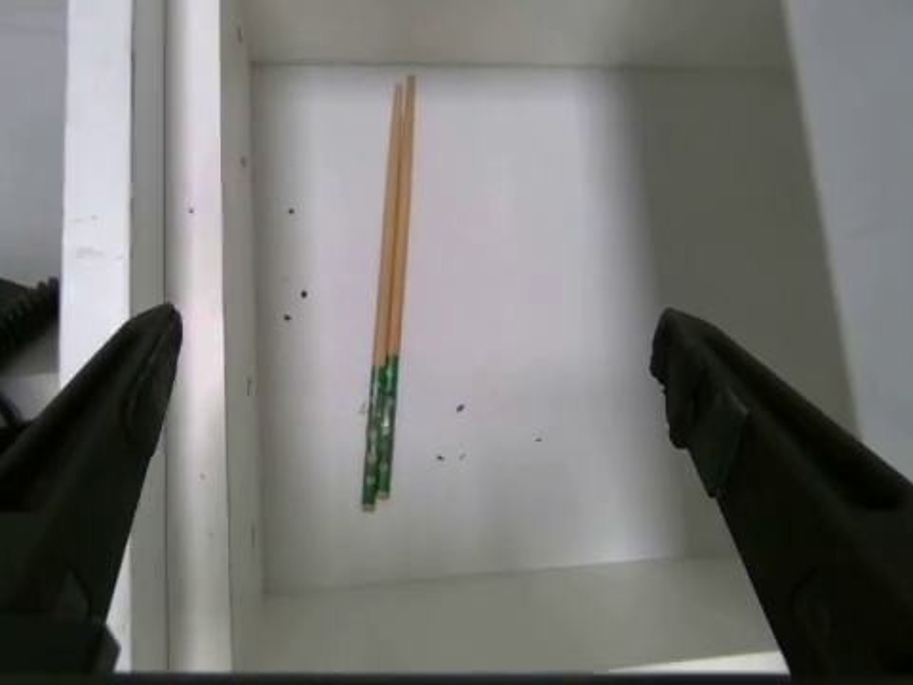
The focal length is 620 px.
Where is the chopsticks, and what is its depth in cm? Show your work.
Pixel: (390, 286)
Edges: (374, 509), (407, 76)
Apparent span = √((407 − 374)² + (509 − 76)²) = 434 px
Physical span ≈ 24.4 cm
Distance from the camera = focal length × physical span ÷ apparent span = 620 × 24.4 ÷ 434 = 34.9 cm
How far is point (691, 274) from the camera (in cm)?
35.1
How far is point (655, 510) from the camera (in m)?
0.33
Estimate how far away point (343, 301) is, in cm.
34.3
